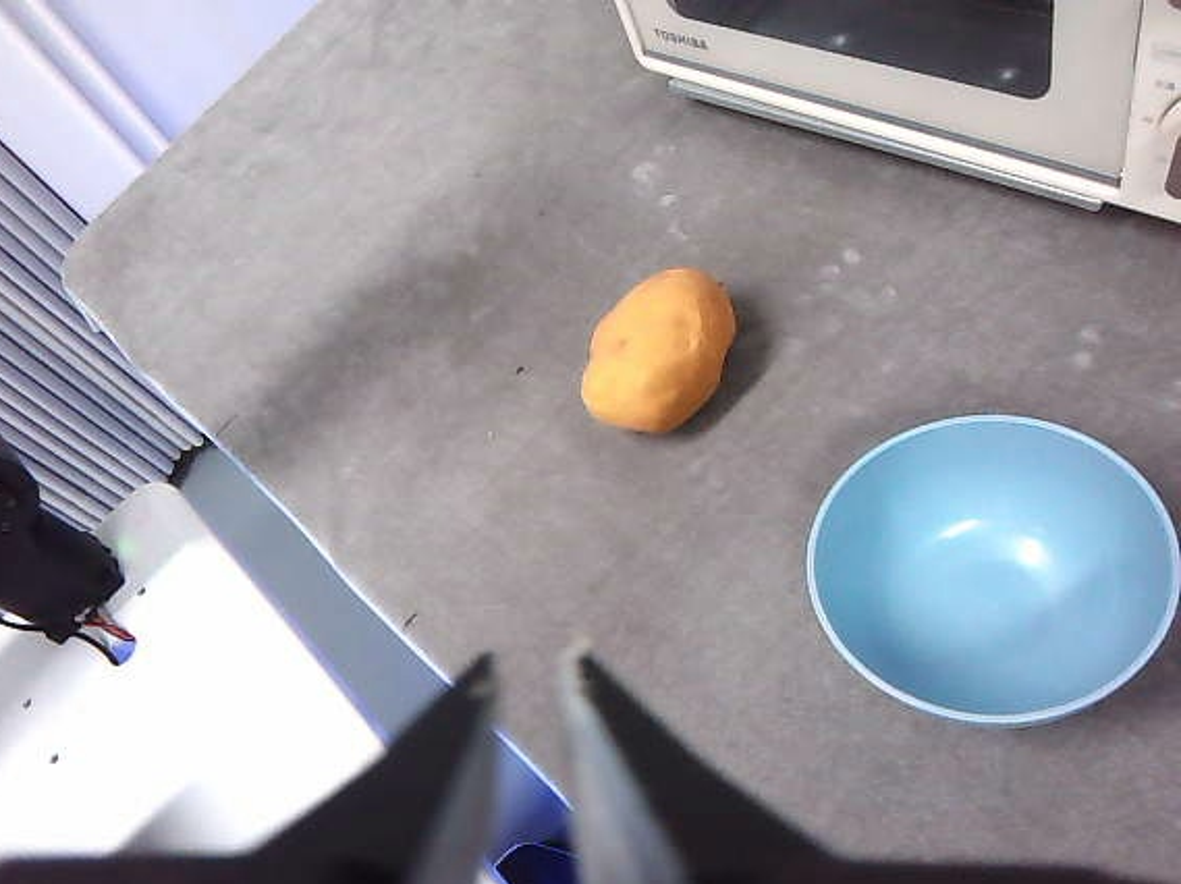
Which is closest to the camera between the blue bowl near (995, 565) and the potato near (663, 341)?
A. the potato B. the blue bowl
B. the blue bowl
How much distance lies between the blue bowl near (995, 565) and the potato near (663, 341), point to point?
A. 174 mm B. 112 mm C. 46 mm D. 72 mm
A. 174 mm
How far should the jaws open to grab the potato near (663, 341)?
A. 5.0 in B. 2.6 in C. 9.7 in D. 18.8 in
B. 2.6 in
